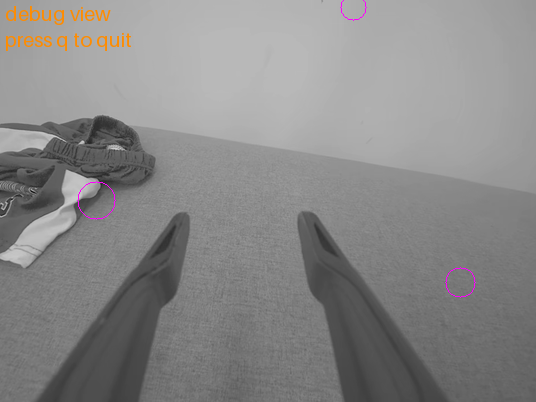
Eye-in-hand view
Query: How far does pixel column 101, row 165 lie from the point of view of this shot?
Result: 259 mm
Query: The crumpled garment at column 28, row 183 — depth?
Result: 225 mm
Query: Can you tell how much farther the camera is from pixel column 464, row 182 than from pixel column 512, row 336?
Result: 285 mm
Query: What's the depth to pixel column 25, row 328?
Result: 152 mm
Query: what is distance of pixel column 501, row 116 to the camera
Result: 640 mm
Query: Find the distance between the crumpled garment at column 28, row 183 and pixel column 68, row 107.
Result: 488 mm
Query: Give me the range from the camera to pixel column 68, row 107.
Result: 591 mm
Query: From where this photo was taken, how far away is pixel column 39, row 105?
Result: 584 mm
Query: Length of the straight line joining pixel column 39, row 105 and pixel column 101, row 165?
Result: 532 mm
